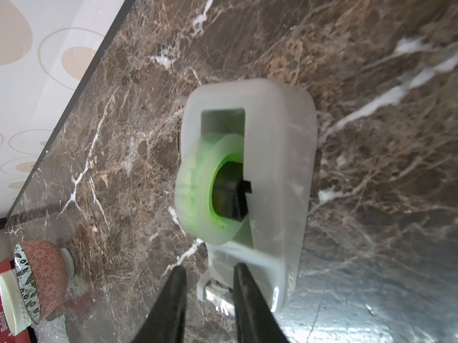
- Please say distance from gripper finger tip until the tape dispenser at 276,154. Answer in millimetres. Number only.
= 60
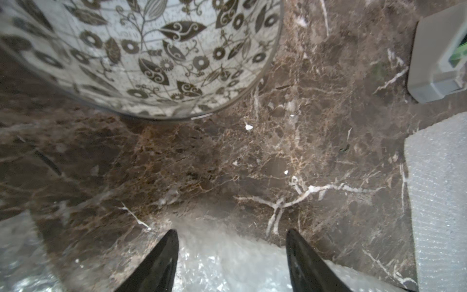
- Please say distance from gripper finger tip until the leaf-patterned bowl at 151,55. Answer in millimetres. Number only.
= 115
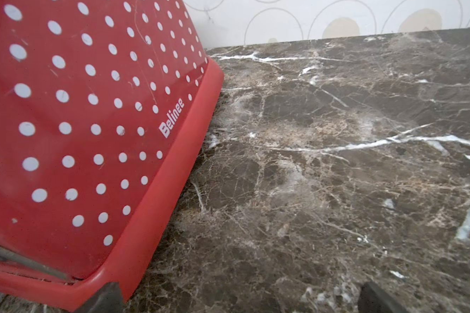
- Please say distance from gripper finger tip until the red dotted toaster at 51,96. Answer in millimetres. Number only.
= 131
